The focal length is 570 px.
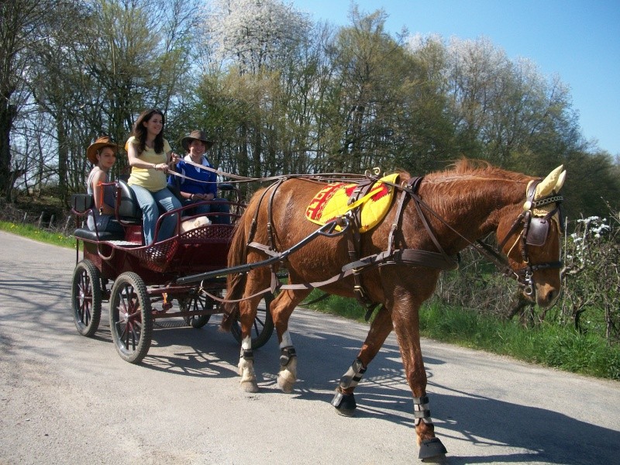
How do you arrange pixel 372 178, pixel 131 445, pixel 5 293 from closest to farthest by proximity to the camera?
pixel 131 445, pixel 372 178, pixel 5 293

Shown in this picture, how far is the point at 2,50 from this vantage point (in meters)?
22.6

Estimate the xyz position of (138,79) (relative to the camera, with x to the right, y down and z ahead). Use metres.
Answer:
(-7.39, -6.59, 24.50)

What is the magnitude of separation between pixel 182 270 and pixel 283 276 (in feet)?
3.35

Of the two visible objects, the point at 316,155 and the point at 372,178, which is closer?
the point at 372,178

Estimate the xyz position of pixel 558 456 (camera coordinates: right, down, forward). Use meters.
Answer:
(1.61, 1.45, 3.69)

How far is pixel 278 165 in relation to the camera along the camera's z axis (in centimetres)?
2600

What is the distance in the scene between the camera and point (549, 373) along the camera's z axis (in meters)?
5.67

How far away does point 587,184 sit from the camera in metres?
25.6

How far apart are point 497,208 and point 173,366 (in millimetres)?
3360

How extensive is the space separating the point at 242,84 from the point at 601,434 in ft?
77.9

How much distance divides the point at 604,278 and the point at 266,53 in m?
22.8

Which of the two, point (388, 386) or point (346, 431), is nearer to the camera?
point (346, 431)

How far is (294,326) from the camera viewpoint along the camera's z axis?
291 inches

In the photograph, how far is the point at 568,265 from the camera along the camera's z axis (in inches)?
258

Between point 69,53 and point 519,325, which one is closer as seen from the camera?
point 519,325

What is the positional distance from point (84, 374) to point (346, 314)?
4275 mm

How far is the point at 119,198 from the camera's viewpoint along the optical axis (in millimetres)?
5957

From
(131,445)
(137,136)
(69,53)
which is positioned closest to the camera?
(131,445)

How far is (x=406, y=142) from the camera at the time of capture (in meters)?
23.9

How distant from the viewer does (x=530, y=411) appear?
4.54 meters

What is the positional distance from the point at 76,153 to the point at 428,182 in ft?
79.7

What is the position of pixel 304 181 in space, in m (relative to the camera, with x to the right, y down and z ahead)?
(-0.05, -0.47, 5.24)
